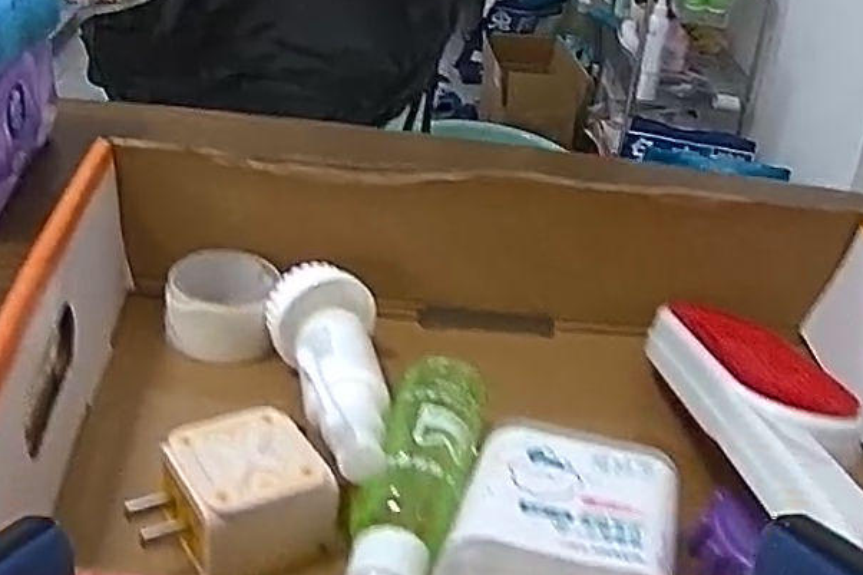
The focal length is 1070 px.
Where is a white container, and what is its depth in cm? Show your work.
Position in the image: (561, 518)
Endpoints: (455, 515), (678, 521)
Span in pixels = sqrt((678 - 455)^2 + (521 - 515)^2) = 223 px
Physical span: about 6.4 cm
Depth = focal length * physical span / span in pixels = 1070 * 6.4 / 223 = 30.7 cm
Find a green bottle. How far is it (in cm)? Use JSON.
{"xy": [417, 468], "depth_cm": 32.2}
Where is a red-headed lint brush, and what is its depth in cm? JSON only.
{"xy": [779, 407], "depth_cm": 32.1}
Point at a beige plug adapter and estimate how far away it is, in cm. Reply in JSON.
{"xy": [248, 492], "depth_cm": 30.2}
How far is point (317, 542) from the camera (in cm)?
31.9
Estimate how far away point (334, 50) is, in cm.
170.6
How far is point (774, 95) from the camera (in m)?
1.980
